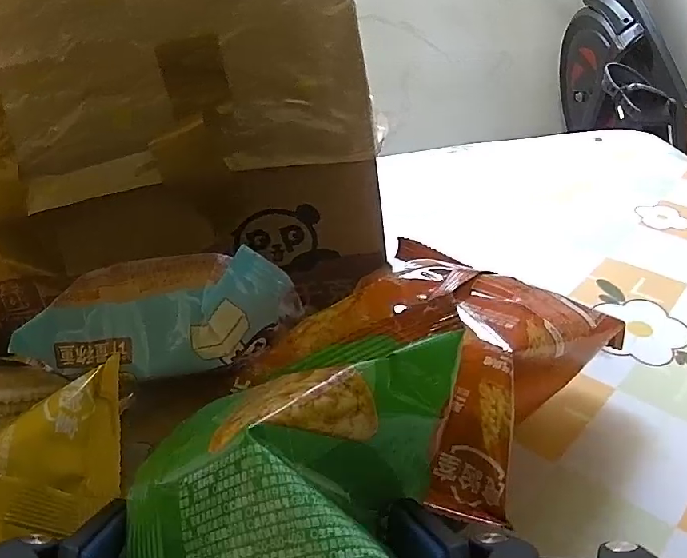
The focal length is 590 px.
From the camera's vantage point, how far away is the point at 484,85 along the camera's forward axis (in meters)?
1.652

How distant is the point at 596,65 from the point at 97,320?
1.383 meters

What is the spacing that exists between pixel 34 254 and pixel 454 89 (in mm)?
1557

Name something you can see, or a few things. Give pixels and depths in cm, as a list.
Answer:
- cardboard box (121,97): 24.9 cm

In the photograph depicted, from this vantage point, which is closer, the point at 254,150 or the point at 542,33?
the point at 254,150

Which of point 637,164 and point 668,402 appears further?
point 637,164

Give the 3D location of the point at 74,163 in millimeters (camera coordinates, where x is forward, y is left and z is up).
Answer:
(261, 125, 59)

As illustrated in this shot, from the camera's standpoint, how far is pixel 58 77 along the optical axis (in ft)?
0.793

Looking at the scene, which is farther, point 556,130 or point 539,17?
point 556,130

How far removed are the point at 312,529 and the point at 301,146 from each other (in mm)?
199

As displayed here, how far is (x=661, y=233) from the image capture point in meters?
0.356

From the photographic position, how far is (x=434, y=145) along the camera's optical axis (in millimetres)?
1739

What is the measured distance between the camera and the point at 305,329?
22.8cm

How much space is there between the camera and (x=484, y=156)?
1.674ft

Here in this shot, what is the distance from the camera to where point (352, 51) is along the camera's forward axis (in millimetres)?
246

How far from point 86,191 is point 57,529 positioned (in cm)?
16.9

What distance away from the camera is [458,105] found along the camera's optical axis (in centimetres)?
168.3

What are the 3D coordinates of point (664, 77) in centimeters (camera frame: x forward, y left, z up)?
(105.4, -66.6, 43.1)
